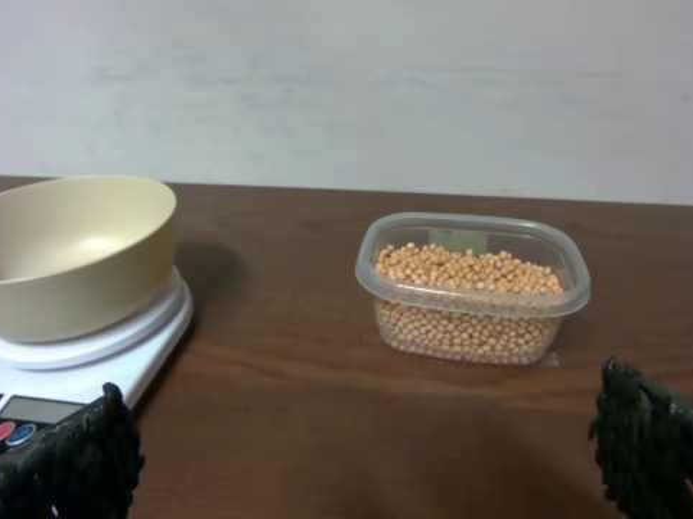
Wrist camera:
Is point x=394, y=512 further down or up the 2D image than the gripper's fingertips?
Down.
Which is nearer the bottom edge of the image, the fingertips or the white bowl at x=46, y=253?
The fingertips.
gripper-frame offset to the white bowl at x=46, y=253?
25.9 cm left, then 8.8 cm down, then 28.4 cm forward.
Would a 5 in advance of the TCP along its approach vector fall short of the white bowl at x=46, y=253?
Yep.
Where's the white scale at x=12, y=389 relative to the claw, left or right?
Left.
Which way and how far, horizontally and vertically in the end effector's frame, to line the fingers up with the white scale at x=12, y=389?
22.1 cm left, then 13.2 cm down.
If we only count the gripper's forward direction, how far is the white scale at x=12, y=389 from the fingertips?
16.4 cm.
